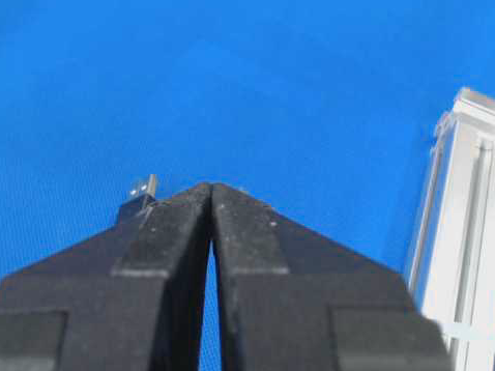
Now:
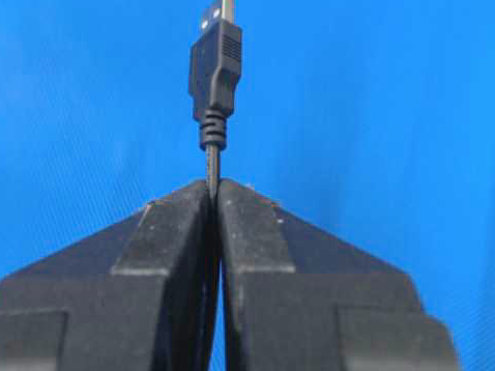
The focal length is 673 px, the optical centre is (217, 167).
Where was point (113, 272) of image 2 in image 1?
on the gripper
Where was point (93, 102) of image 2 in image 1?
[45, 191]
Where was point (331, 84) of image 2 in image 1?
hidden
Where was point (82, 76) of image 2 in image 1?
[39, 169]
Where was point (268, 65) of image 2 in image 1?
hidden
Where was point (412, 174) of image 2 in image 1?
hidden
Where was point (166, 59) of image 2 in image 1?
[113, 169]
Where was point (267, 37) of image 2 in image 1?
[200, 168]
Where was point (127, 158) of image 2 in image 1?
[64, 241]
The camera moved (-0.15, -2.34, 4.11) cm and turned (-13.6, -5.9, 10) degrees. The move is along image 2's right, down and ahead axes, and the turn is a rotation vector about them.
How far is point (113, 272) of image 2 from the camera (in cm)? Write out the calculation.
Same point in image 1: it moves with the camera, so can't triangulate
Depth by eye ≈ 9.8 cm
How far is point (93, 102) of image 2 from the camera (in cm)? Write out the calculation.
Same point in image 1: (45, 191)
Lens distortion: small
With the camera's turn undone = (45, 191) rotated by (13.6, 5.9, -10) degrees = (108, 55)
Parallax in y = 55 - 102 = -47 px
Pixels from centre = 55 - 167 = -112 px
Depth = (focal length · move down - pixels from centre · move ahead) / parallax = (673 · (-2.34) - (-112) · 4.11) / (-47) = (-1574.82 - (-460.32)) / (-47) = -1114.5 / (-47) = 23.7 cm
